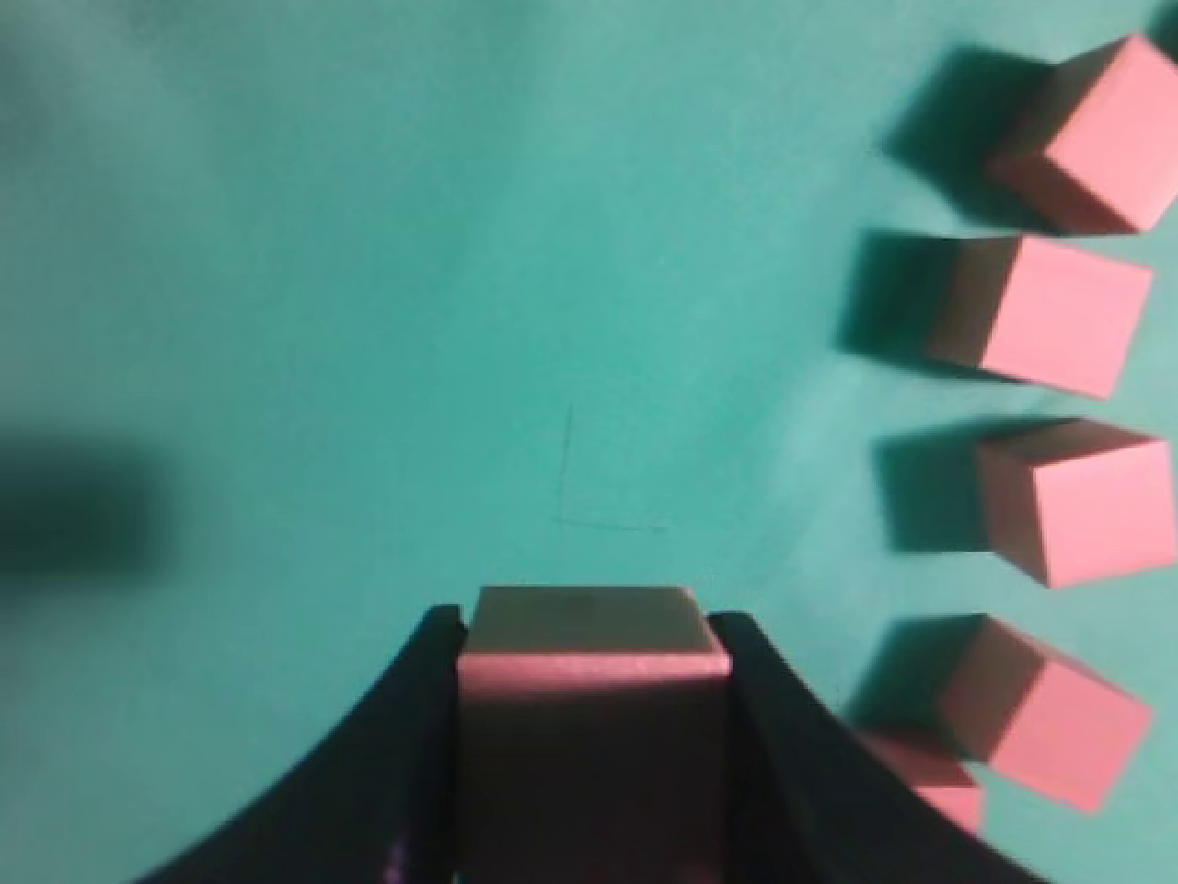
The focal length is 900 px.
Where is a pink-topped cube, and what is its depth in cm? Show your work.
Position in the image: (917, 759)
Edge pixels: (888, 732), (981, 815)
Size in the image = √((981 − 888)² + (815 − 732)²) = 125 px
Real size ≈ 2.9 cm
Distance from the camera = focal length × real size ÷ size in the image = 900 × 2.9 ÷ 125 = 20.9 cm
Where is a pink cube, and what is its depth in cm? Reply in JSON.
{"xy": [1027, 709], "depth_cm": 20.9}
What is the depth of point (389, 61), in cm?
21.3
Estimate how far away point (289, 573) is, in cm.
22.7
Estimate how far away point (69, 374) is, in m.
0.22
